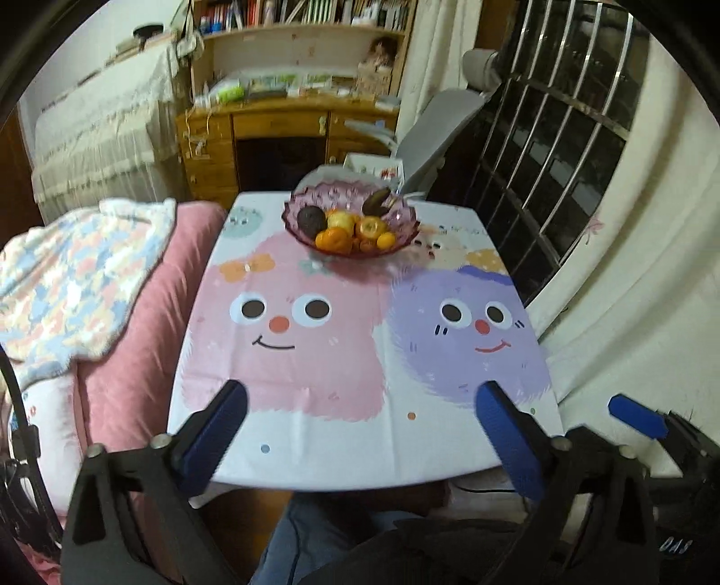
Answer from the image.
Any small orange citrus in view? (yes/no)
yes

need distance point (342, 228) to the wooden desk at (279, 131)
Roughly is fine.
1.09 m

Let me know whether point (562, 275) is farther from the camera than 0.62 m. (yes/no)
no

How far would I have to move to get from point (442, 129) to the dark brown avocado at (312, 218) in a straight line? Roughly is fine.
0.55 m

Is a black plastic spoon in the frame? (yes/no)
no

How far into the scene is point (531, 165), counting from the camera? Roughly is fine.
0.63 m

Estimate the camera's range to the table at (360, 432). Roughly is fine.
0.36 m

